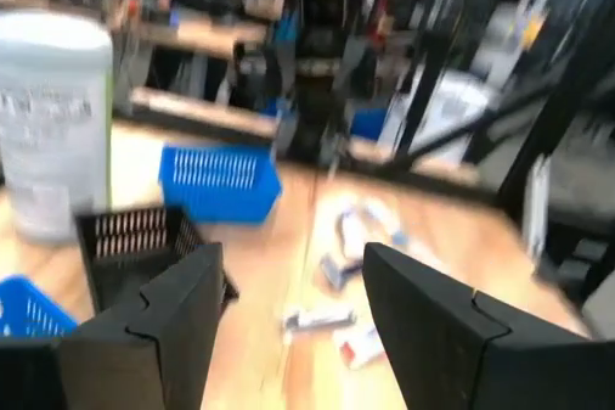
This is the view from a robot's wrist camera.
<question>Tell me whether the jaws would still fall short of the black basket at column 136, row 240 once pushed 70 centimeters along their axis.</question>
<answer>No</answer>
<question>how much do we shift the wrist sideways to center the fingers on the black basket</question>
<answer>14.3 centimeters left</answer>
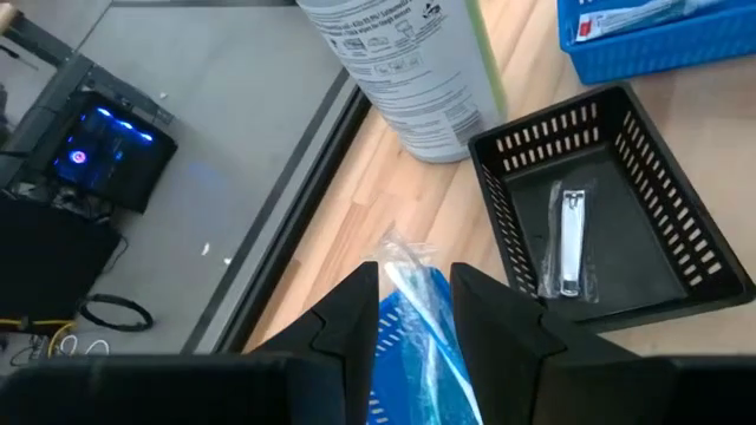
<question>Tell me whether the jaws would still fall short of the black tray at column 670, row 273 once pushed 30 centimeters along their axis.</question>
<answer>No</answer>
<question>how much do we shift the wrist sideways to center the fingers on the black tray</question>
<answer>17.6 centimeters right</answer>
